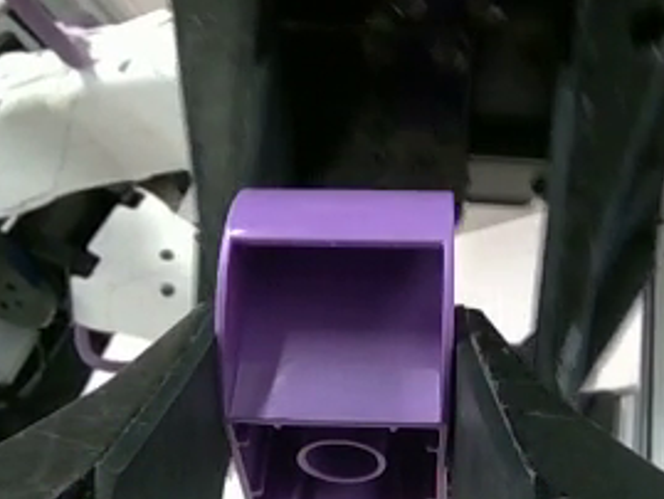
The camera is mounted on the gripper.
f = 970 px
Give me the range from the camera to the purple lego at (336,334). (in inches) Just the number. 5.3
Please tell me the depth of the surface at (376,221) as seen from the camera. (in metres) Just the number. 0.133
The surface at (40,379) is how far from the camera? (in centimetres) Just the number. 263.5
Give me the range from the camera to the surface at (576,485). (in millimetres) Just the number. 79
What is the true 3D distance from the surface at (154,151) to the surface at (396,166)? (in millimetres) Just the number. 194
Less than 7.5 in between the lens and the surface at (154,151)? No.
